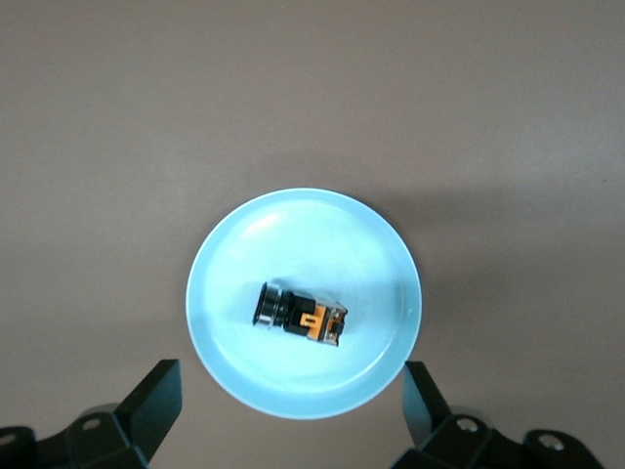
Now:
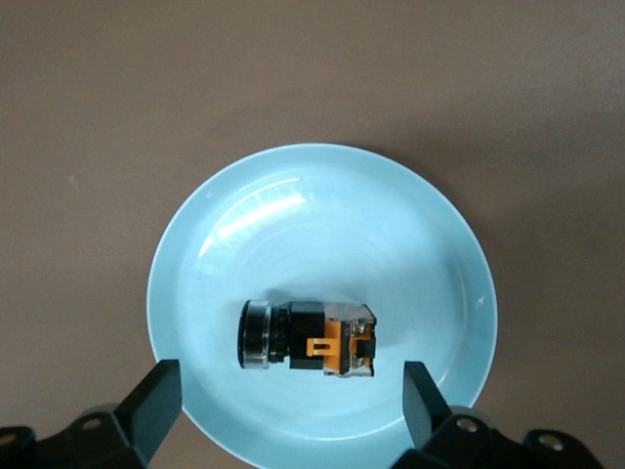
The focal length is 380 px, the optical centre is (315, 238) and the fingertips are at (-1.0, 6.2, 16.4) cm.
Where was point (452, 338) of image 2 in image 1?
[389, 333]
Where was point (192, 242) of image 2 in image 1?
[230, 234]
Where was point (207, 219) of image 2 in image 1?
[244, 222]
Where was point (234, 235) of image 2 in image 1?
[261, 237]
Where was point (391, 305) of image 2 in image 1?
[354, 305]
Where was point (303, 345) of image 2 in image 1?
[299, 317]
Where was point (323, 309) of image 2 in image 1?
[314, 297]
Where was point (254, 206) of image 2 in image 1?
[279, 221]
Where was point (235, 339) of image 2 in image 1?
[255, 305]
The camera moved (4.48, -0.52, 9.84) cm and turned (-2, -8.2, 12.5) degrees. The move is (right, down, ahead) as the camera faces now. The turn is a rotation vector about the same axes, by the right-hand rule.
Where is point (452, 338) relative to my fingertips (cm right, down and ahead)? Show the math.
Match in image 1: (389, 333)
Lens distortion: small
Without the rotation = (389, 333) rotated by (2, 8.2, -12.5) degrees = (465, 298)
Parallax in y = 298 − 338 = -40 px
Pixels from centre = 298 − 238 = 60 px
Depth = (focal length × move down − pixels from centre × move ahead) / parallax = (380 × (-0.52) − 60 × 9.84) / (-40) = (-197.6 − 590.4) / (-40) = -788 / (-40) = 19.7 cm
Right of the camera = (x − centre x) × depth / focal length = (452 − 315) × 19.7 / 380 = 7.1 cm
Down from the camera = (y − centre y) × depth / focal length = (338 − 238) × 19.7 / 380 = 5.2 cm
From the fingertips = (right, down, depth) − fingertips = (7.1, 5.2, 19.7) − (-1.0, 6.2, 16.4) = (8.1, -1.0, 3.3) cm
Would the fingertips close on that exact spot? no
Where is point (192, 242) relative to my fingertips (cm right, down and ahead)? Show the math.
Match in image 1: (230, 234)
Lens distortion: small
Without the rotation = (230, 234) rotated by (2, 8.2, -12.5) degrees = (285, 233)
Parallax in x = 285 − 192 = 93 px
Pixels from centre = 285 − 315 = -30 px
Depth = (focal length × move right − pixels from centre × move ahead) / parallax = (380 × 4.48 − (-30) × 9.84) / 93 = (1702.4 − (-295.2)) / 93 = 1997.6 / 93 = 21.5 cm
Right of the camera = (x − centre x) × depth / focal length = (192 − 315) × 21.5 / 380 = -7.0 cm
Down from the camera = (y − centre y) × depth / focal length = (242 − 238) × 21.5 / 380 = 0.2 cm
From the fingertips = (right, down, depth) − fingertips = (-7.0, 0.2, 21.5) − (-1.0, 6.2, 16.4) = (-6.0, -6.0, 5.1) cm
Would the fingertips close on that exact spot? no
